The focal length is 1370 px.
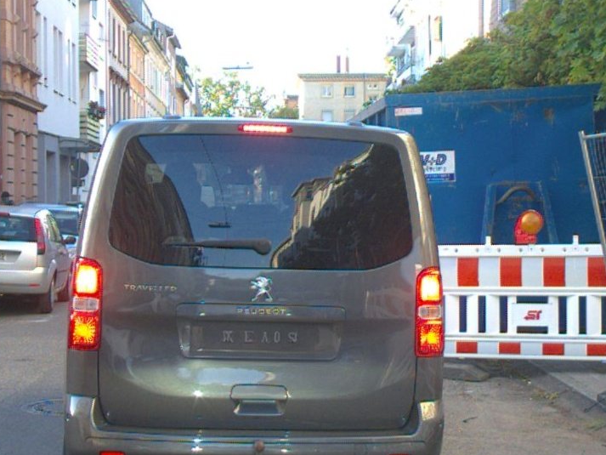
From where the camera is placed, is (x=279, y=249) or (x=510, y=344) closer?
(x=279, y=249)

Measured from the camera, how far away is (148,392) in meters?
6.29

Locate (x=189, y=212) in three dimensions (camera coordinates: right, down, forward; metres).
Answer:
(-0.52, -0.07, 6.30)

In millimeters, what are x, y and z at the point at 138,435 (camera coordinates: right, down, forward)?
(-737, 891, 6214)

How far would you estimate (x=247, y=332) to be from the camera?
6353mm

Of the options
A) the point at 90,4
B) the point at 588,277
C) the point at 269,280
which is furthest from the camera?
the point at 90,4

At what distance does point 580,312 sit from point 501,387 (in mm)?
2283

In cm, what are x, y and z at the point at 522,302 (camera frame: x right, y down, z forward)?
(223, 72, 1386)

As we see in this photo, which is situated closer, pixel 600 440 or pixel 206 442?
pixel 206 442

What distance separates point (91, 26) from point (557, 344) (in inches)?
1820

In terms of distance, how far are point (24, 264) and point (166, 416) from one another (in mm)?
13727

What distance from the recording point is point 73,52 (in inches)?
1996

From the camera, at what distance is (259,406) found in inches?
249

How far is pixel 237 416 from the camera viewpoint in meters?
6.29

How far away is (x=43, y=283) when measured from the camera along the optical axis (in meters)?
19.7

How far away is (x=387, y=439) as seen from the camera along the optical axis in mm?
6333

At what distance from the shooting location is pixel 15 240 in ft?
64.4

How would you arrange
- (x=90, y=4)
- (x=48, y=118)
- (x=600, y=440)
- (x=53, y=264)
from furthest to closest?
(x=90, y=4) → (x=48, y=118) → (x=53, y=264) → (x=600, y=440)

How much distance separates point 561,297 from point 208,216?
8.27 metres

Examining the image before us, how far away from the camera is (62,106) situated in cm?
4690

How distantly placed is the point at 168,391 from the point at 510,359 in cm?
747

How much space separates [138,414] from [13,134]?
1208 inches

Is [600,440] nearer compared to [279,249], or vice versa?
[279,249]
